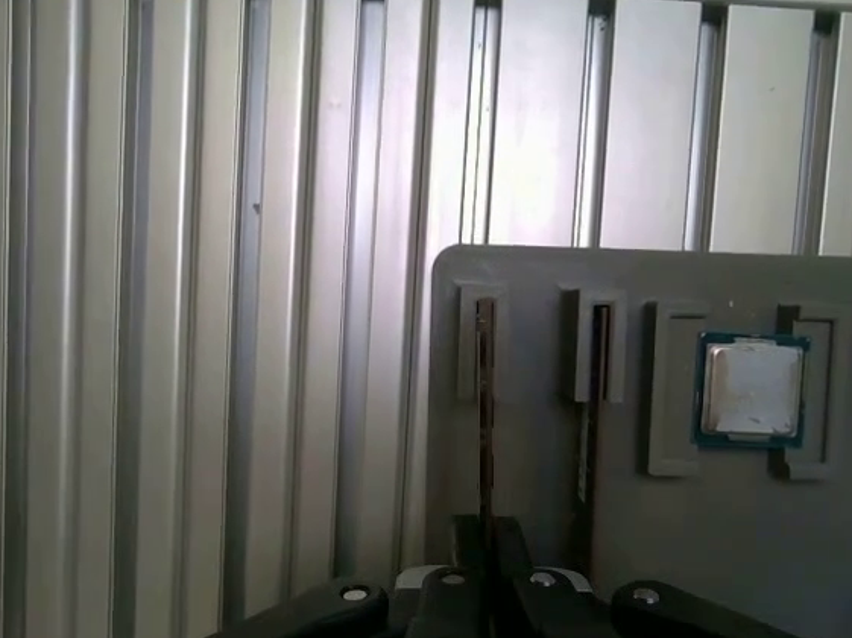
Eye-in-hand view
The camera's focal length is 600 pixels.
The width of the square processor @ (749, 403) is 1.4 inches.
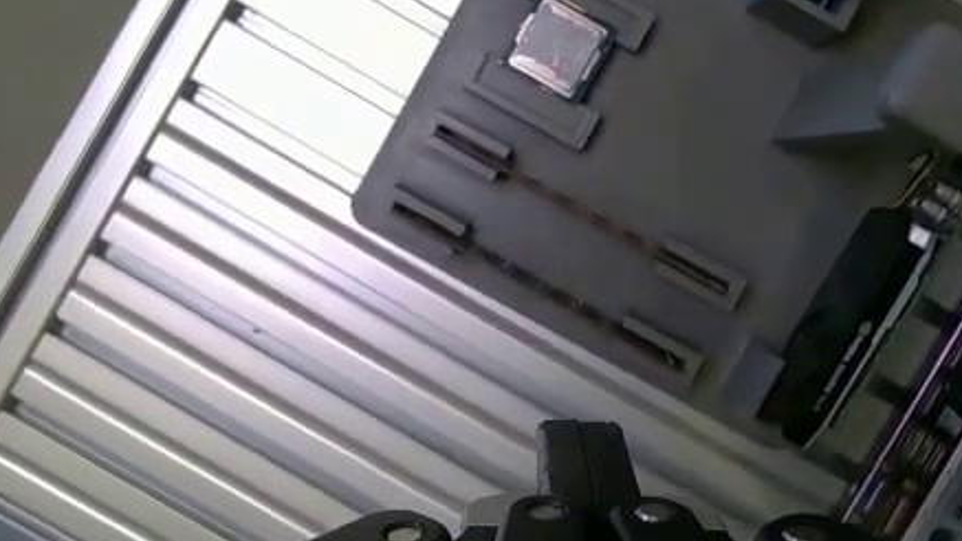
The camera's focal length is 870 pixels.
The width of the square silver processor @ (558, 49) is 1.4 inches.
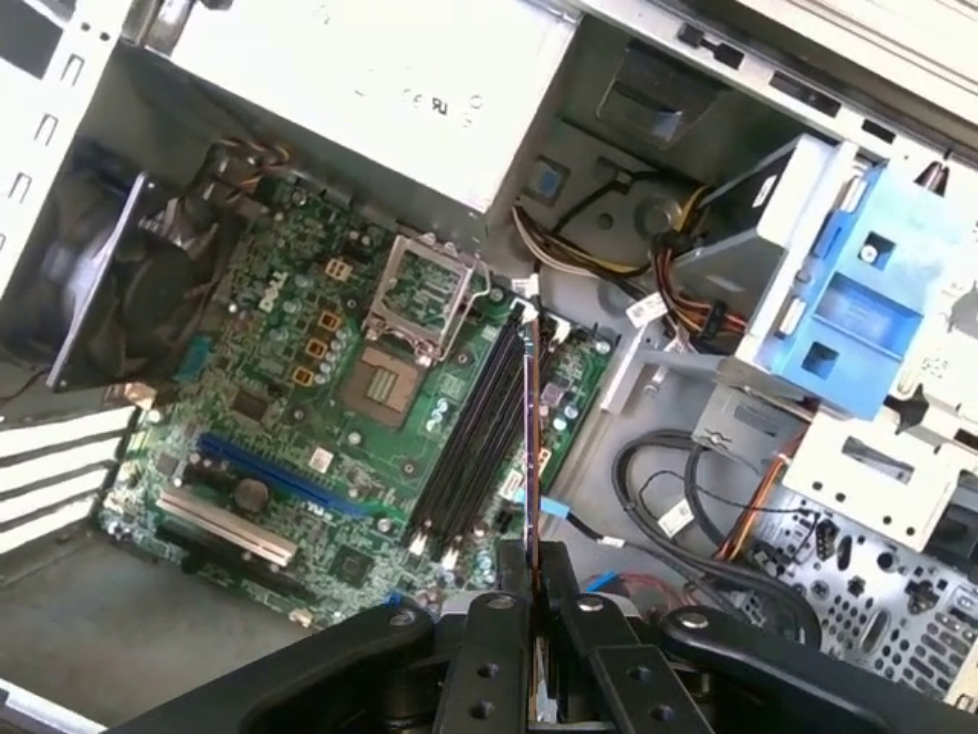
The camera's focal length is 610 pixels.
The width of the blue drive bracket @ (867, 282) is 1.7 inches.
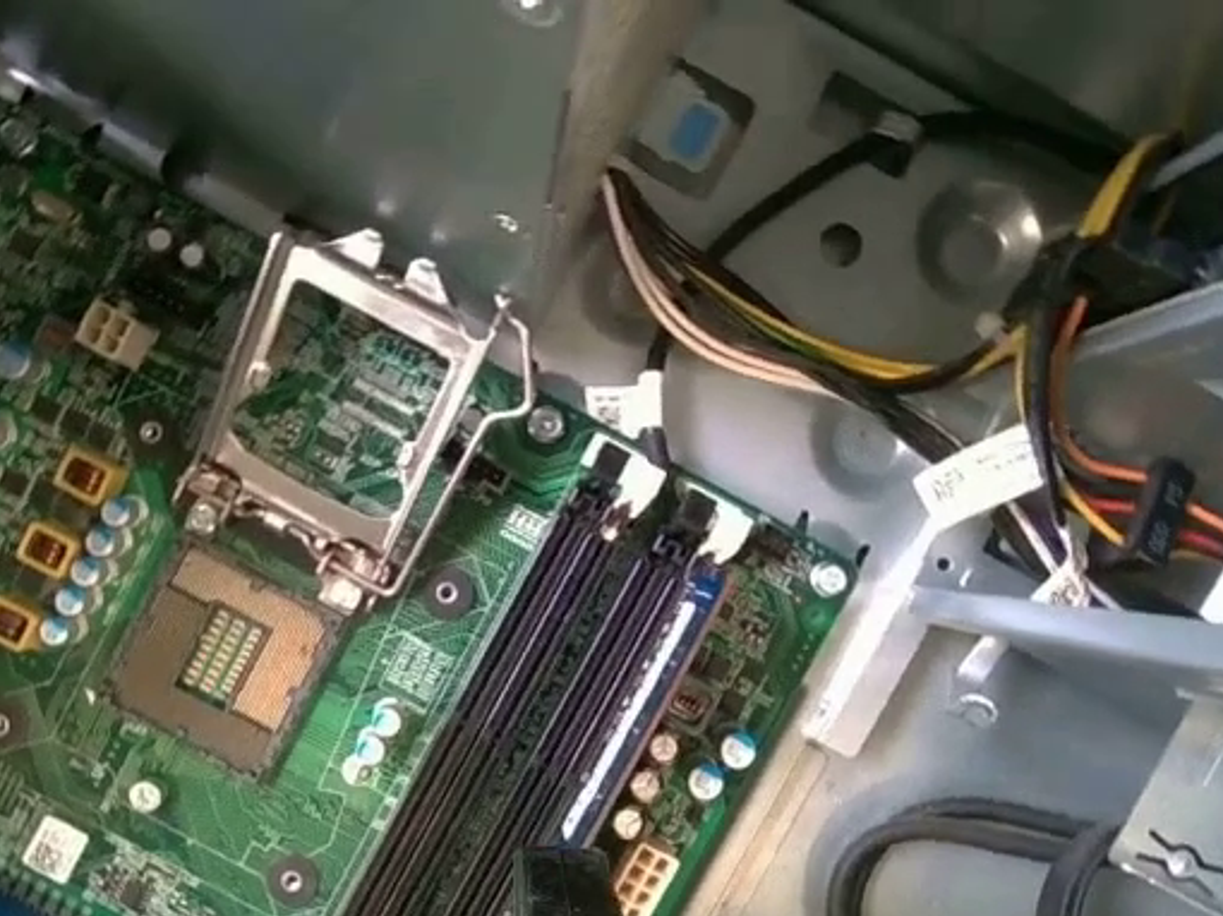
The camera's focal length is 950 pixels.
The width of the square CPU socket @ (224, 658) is 1.6 inches.
